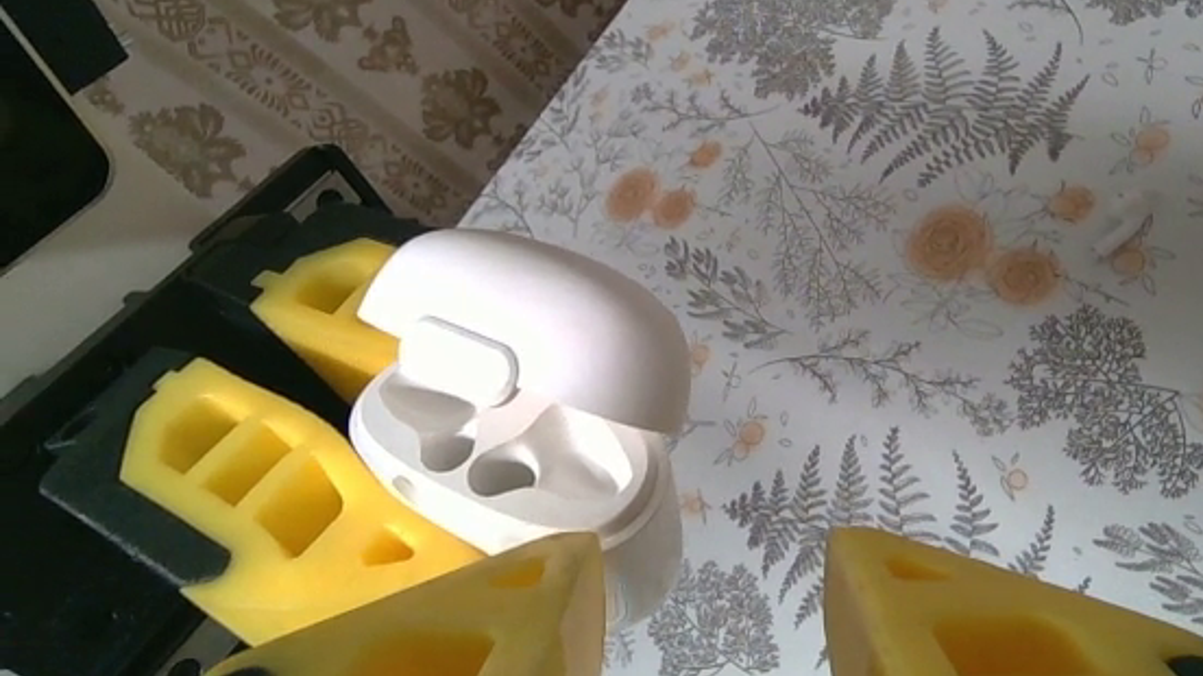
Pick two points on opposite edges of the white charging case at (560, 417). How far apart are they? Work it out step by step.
Physical span ≈ 4.5 cm
Edge pixels: (363, 305), (672, 480)
Apparent span = √((672 − 363)² + (480 − 305)²) = 355 px
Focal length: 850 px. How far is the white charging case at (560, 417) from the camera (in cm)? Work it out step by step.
Depth = focal length × physical span / apparent span = 850 × 4.5 / 355 = 10.8 cm
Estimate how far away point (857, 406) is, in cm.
38.7
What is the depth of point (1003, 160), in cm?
41.0
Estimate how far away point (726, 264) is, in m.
0.47
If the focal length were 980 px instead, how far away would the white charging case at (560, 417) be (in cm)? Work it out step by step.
Depth = focal length × physical span / apparent span = 980 × 4.5 / 355 = 12.4 cm
